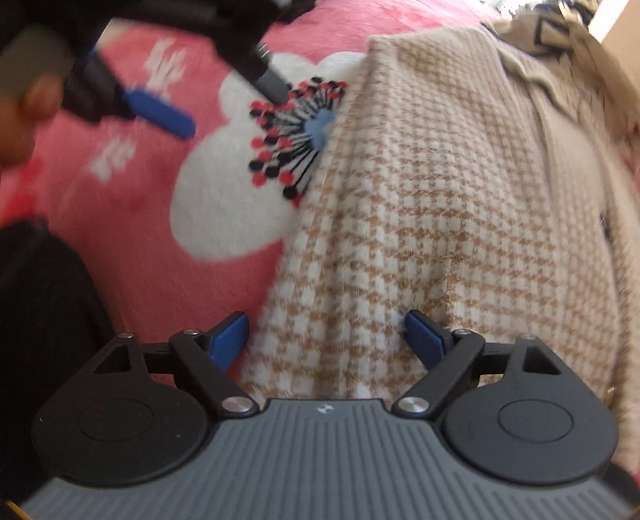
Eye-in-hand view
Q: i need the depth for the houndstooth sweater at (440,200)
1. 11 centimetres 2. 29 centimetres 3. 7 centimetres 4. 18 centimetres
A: 4.
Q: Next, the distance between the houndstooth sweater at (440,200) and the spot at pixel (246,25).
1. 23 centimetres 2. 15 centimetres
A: 2.
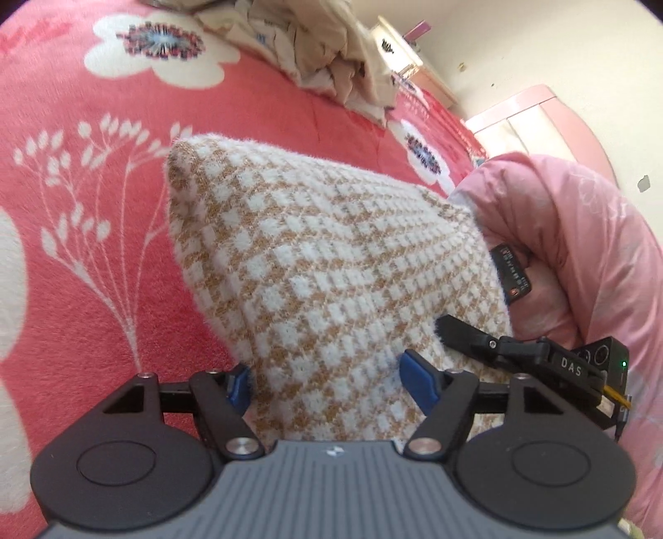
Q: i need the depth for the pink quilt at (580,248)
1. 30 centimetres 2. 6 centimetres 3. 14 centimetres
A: 1.
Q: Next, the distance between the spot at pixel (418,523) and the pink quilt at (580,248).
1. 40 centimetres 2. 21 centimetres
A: 1.
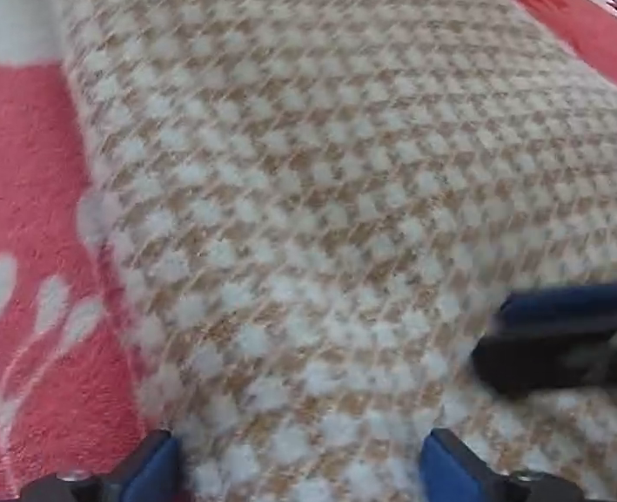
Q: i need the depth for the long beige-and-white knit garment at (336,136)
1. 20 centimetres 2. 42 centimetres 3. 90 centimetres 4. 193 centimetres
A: 1.
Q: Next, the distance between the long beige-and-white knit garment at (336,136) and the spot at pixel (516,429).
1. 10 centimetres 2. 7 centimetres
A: 1.
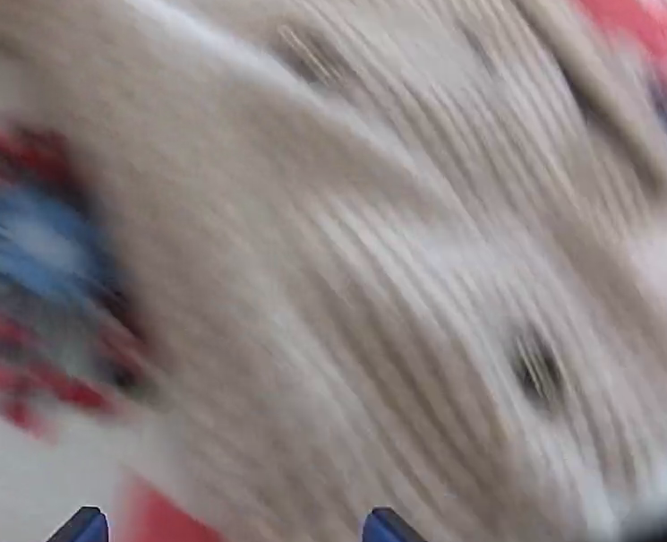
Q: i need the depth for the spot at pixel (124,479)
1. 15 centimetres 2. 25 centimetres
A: 2.
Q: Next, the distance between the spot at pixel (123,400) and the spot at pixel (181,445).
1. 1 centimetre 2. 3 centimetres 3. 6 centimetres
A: 2.
